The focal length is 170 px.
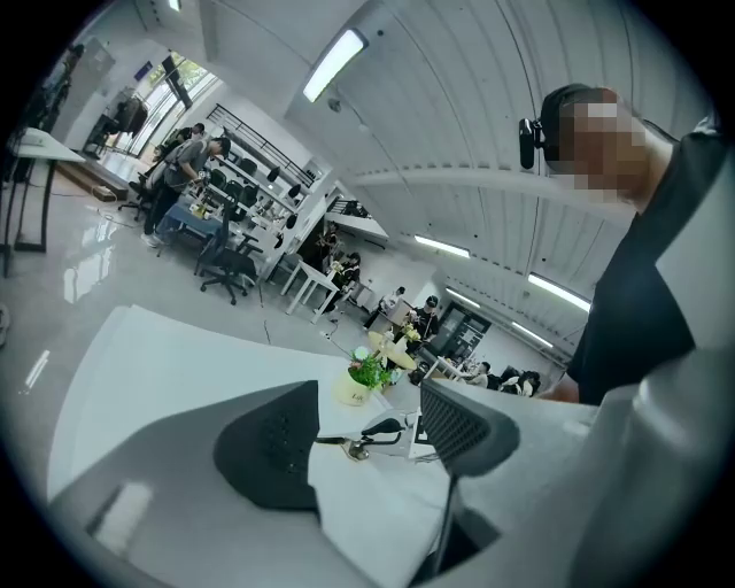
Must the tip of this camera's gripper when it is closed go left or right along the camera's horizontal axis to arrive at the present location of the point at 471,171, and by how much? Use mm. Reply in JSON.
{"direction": "right", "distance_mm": 1096}

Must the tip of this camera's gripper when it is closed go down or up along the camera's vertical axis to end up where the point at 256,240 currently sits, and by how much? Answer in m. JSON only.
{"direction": "up", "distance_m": 0.799}

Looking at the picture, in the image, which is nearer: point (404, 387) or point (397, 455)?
point (397, 455)

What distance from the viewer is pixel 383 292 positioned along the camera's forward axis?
4.411 metres

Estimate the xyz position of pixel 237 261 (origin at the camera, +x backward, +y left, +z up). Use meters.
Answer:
(-1.637, 1.479, 0.382)

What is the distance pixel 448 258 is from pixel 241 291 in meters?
4.122

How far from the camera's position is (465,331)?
12.982 ft

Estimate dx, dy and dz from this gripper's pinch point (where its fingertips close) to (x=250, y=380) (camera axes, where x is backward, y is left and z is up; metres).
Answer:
(-0.210, 0.274, -0.137)

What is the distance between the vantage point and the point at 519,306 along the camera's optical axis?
3377 millimetres

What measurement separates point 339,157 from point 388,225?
1936 mm

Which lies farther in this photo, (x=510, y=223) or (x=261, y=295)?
(x=261, y=295)

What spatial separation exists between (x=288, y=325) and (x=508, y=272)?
3.793 meters

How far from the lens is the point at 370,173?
290.8 centimetres

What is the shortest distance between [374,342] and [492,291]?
3.791 m

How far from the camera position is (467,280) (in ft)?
13.410

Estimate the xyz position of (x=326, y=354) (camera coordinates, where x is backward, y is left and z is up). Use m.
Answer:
(-2.226, 0.584, -0.791)

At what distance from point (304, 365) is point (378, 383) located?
0.234m

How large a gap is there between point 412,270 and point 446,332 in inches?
70.63

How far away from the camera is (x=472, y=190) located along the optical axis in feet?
6.005

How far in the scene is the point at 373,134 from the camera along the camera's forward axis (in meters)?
1.645

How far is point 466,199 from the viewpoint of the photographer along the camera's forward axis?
6.722 ft

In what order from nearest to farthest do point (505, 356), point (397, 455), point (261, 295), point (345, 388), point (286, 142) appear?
point (397, 455), point (345, 388), point (261, 295), point (505, 356), point (286, 142)

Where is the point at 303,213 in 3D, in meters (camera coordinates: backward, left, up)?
(-3.058, 1.288, 1.601)

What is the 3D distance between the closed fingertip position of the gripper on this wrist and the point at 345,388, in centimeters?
41.0

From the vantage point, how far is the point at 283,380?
0.389 m

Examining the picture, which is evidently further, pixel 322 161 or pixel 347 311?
pixel 347 311

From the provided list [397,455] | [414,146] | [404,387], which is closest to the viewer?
[397,455]
